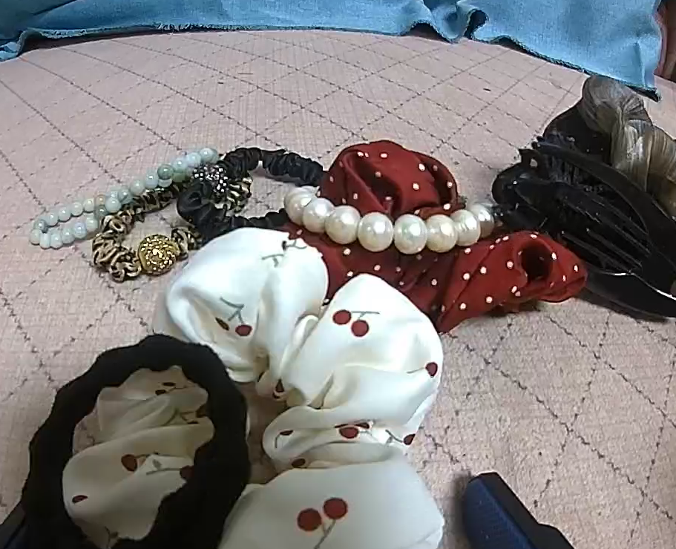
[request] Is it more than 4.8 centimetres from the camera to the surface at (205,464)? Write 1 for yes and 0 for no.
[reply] 1
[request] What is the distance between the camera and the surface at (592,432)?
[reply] Depth: 11.8 centimetres.
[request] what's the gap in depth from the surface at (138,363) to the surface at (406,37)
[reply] The surface at (406,37) sits 24.9 centimetres further back.
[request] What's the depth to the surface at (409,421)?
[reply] Roughly 9.4 centimetres.
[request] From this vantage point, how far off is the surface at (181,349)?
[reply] It's about 8.7 centimetres away.
